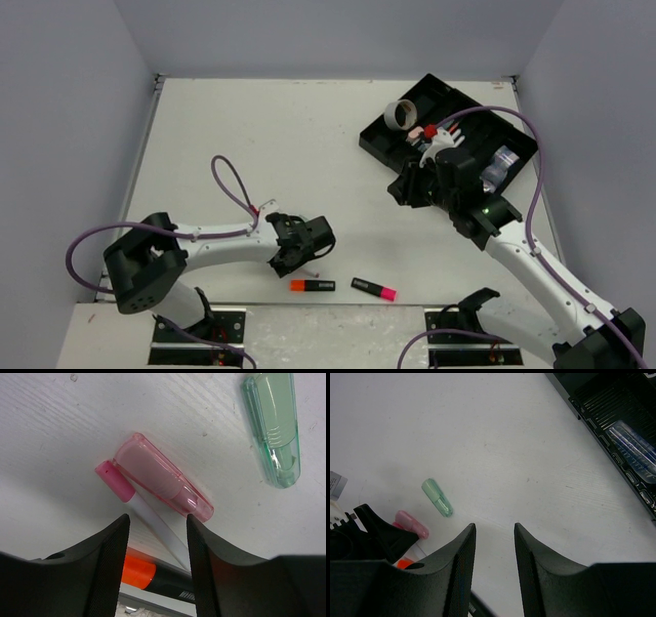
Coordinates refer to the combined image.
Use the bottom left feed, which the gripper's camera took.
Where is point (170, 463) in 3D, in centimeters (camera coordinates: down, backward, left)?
(-2.2, -13.2, -0.3)

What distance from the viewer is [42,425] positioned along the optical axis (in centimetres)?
12.0

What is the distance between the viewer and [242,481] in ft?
0.495

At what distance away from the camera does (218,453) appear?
0.139 metres

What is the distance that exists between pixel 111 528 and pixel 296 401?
0.144 meters

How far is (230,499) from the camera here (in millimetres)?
157

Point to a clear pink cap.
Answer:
(163, 477)

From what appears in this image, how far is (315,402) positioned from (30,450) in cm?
18.9

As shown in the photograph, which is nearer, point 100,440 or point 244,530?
point 100,440

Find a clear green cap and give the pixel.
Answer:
[272, 429]

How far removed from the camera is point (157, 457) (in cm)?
12.7

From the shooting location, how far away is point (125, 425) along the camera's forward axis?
12.5 cm

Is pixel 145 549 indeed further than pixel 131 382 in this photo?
Yes

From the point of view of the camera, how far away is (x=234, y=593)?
4.5cm

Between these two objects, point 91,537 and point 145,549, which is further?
point 145,549

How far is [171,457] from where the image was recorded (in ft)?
0.449

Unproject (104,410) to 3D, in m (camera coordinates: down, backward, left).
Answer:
(-0.052, -0.120, 0.038)

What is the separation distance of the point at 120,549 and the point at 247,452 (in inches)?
4.30

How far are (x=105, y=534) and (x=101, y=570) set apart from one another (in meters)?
0.021
